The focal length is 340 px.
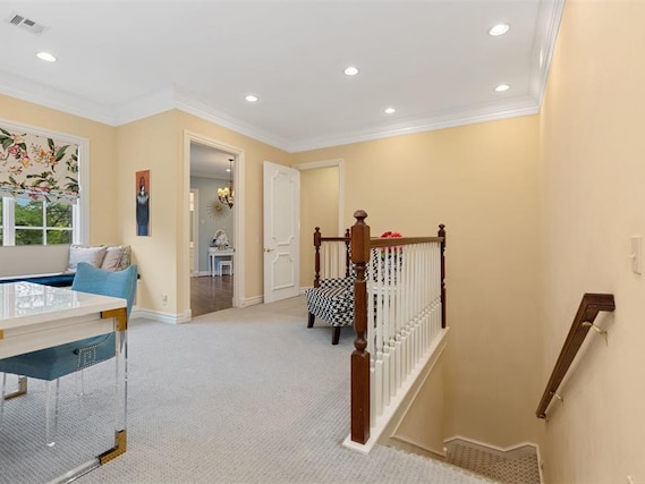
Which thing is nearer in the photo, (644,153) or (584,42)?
(644,153)

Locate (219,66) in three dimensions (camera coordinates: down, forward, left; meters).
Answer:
(-1.66, 3.21, 0.97)

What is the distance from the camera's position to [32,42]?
9.34 feet

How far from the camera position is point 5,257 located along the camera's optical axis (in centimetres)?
355

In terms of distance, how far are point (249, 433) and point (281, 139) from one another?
14.7ft

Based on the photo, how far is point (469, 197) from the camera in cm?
420

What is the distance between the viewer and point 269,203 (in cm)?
496

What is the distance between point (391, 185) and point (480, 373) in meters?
2.63

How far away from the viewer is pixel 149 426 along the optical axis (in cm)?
178

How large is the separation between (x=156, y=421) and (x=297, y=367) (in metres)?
1.02

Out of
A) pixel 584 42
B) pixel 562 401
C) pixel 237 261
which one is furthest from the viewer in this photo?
pixel 237 261

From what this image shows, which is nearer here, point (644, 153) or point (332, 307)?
point (644, 153)

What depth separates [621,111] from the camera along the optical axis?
3.71 ft

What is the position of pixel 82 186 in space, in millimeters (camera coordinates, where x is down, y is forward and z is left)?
(-663, 4073, 2873)

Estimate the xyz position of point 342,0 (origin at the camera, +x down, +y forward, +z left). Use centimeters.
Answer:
(-166, 233, -14)

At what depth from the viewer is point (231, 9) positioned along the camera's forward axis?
2420 mm

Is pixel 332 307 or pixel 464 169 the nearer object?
pixel 332 307

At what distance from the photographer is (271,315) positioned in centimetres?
420

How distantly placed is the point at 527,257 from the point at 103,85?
5039 mm

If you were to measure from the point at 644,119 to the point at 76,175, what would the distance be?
16.2 ft

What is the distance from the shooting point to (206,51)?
2.96m

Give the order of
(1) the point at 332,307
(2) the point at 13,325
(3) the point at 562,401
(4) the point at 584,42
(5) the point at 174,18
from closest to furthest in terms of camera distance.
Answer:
(2) the point at 13,325
(4) the point at 584,42
(3) the point at 562,401
(5) the point at 174,18
(1) the point at 332,307

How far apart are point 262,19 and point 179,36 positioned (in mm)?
736
